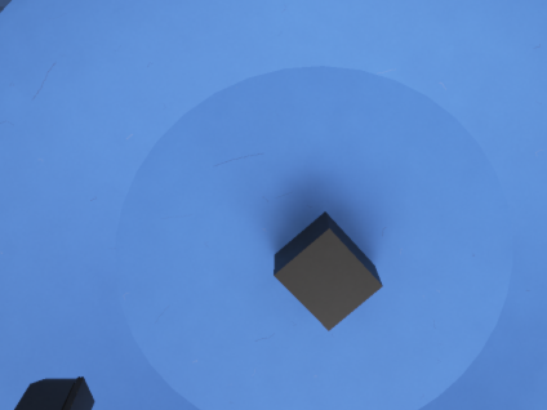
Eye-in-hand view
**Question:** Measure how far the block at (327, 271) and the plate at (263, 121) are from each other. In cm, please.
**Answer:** ~4.4 cm

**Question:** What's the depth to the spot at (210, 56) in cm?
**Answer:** ~17.7 cm

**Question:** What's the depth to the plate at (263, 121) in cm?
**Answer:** ~18.5 cm

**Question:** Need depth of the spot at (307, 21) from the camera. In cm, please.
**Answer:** ~17.3 cm

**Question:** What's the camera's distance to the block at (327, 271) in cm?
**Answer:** ~17.9 cm

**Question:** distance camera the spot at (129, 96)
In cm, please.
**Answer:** ~17.9 cm

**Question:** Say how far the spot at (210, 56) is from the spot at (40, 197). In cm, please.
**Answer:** ~5.7 cm

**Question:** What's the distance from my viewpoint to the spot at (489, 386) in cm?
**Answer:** ~20.3 cm

